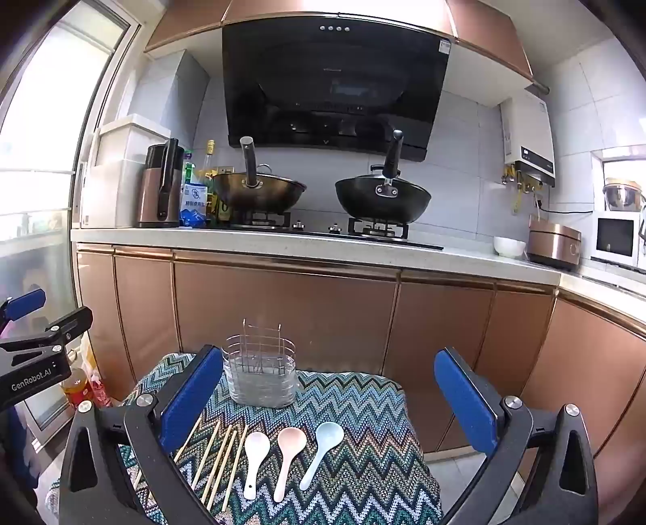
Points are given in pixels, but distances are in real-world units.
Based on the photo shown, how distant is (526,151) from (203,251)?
1.473m

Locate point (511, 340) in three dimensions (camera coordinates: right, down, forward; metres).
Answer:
(0.572, 0.205, 0.605)

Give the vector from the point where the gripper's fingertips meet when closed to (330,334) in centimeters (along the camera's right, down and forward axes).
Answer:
(0.4, 10.8, 46.4)

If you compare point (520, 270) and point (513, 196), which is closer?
point (520, 270)

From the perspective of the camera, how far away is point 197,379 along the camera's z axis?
0.087 metres

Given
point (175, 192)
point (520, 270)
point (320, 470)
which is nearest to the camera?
point (320, 470)

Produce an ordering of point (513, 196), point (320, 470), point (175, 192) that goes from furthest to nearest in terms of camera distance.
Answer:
1. point (513, 196)
2. point (175, 192)
3. point (320, 470)

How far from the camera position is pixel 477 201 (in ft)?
3.506

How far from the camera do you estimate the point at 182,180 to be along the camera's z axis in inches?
27.59

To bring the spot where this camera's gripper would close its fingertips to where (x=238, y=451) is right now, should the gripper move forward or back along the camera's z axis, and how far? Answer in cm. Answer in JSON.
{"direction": "forward", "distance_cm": 19.2}

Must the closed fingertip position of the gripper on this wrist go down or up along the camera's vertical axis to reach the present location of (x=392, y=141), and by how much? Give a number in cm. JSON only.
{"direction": "up", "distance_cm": 33.0}

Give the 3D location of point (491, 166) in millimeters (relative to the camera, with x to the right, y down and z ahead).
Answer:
(868, -580, 1023)

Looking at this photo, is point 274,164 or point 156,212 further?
point 274,164

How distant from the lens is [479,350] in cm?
60.9

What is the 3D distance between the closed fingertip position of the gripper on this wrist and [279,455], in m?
0.349

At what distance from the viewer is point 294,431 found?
37.6 cm

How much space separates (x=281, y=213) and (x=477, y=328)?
0.723m

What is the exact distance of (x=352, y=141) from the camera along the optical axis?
3.189 ft

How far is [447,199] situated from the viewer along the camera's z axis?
1.073m

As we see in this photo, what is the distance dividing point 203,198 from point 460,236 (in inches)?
45.69

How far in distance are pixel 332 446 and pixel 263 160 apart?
1.126 meters

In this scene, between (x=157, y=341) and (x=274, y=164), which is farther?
(x=274, y=164)

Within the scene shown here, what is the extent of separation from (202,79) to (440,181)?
133.3 centimetres

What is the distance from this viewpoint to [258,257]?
55.1 cm

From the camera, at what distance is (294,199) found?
0.800 meters

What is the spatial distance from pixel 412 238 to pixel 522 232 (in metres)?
0.714

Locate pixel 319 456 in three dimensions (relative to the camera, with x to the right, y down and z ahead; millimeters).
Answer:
(-15, 305, 337)
